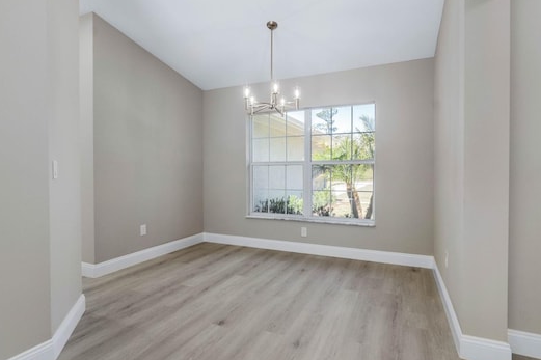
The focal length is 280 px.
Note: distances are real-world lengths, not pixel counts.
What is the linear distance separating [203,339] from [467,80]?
2.30 meters

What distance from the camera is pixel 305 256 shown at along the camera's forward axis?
3.77 meters

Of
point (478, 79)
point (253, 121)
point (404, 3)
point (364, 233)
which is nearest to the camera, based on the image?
point (478, 79)

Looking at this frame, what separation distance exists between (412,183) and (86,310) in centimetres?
348

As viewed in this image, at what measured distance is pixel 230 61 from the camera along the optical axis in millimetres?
3758

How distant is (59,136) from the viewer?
1.86 meters

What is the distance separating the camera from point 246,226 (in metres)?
4.32

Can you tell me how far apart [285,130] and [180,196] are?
72.2 inches

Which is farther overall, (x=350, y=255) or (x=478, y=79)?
(x=350, y=255)

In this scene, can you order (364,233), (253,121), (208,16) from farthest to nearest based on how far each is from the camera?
(253,121) → (364,233) → (208,16)

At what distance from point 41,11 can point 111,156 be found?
5.97 ft

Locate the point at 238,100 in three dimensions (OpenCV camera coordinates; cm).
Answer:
(-49, -124, 434)

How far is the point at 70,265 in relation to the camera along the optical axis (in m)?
2.02

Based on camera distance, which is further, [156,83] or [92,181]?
[156,83]

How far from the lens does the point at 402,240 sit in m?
3.39

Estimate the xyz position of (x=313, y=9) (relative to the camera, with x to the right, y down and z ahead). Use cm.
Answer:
(41, -165, 270)

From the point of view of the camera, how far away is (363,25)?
284 centimetres

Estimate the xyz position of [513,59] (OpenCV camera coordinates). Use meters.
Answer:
(1.46, -0.73, 1.66)

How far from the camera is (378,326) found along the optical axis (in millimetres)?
2046

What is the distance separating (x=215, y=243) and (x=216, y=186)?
90 cm

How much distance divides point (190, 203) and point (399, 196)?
297cm

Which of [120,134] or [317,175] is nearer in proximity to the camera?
[120,134]

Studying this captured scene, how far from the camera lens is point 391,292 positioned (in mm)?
2630
